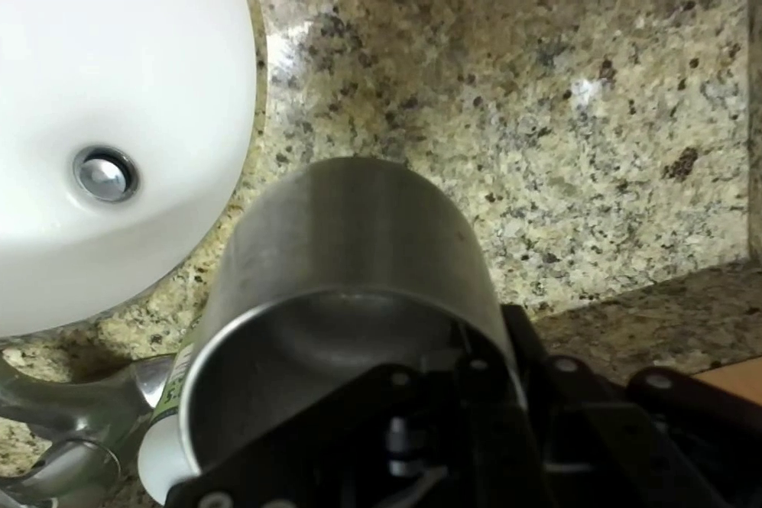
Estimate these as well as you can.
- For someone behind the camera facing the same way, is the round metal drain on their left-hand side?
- Yes
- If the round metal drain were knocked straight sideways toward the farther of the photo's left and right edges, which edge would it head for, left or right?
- Right
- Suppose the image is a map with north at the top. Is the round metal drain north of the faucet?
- Yes
